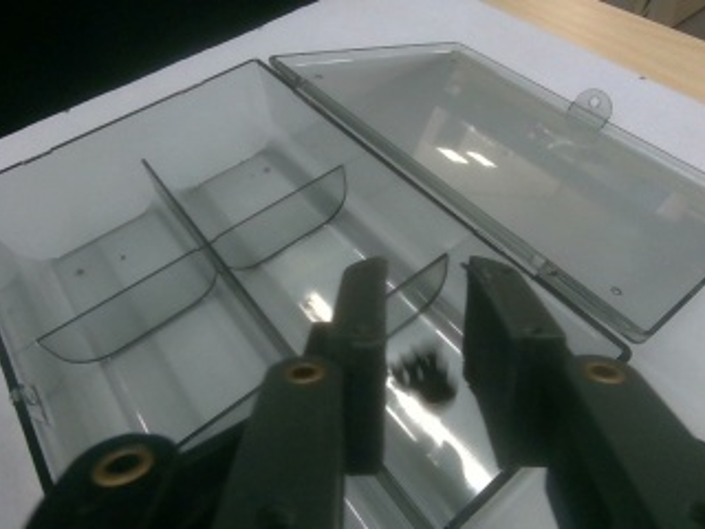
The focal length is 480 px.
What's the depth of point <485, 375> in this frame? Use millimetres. That's 82 mm.
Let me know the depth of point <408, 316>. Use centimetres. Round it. I'd say 17 cm.
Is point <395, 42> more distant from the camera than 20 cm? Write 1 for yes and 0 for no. 1
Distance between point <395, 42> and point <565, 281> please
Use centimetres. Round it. Close to 22 cm.
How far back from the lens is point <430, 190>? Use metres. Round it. Somewhere near 0.15 m.
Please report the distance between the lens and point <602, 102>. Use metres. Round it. Around 0.23 m.
